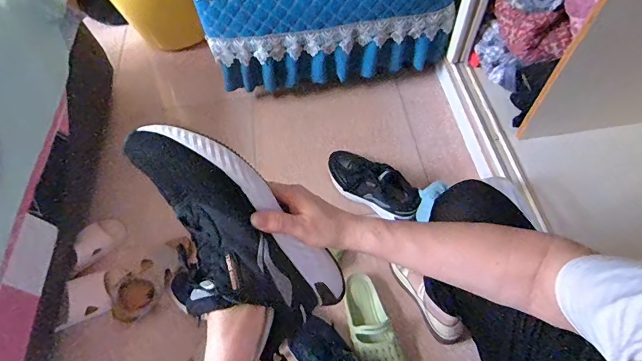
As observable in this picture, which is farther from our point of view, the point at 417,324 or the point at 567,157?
the point at 567,157

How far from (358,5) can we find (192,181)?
830 mm

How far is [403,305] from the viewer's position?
0.917m

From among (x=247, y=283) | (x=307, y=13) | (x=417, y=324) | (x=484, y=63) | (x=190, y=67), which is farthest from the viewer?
(x=190, y=67)

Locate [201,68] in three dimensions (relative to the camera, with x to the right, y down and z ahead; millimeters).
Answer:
(-463, -436, 1471)

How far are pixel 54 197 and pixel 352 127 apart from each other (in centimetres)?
83.0

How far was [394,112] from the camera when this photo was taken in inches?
47.83

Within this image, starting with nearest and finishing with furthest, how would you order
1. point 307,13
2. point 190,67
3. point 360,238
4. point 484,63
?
point 360,238
point 307,13
point 484,63
point 190,67

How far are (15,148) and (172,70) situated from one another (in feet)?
2.350

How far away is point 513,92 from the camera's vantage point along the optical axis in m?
1.097

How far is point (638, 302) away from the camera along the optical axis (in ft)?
0.883

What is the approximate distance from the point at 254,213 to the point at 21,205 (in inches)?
28.25

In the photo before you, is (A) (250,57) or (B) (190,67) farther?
(B) (190,67)

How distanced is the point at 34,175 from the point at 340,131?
79.9cm

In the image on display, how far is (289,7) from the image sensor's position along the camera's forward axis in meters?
1.017

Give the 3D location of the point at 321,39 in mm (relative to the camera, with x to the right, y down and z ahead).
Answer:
(1, -404, 1090)

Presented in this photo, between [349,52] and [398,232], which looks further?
[349,52]

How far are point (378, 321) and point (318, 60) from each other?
754 mm

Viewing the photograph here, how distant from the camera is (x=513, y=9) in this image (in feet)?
3.280

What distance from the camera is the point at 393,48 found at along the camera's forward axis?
114.8cm

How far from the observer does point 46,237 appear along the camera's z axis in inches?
33.68

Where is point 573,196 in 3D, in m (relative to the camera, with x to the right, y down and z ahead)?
(0.664, 0.041, 0.997)

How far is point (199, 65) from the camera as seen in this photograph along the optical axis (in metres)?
1.463
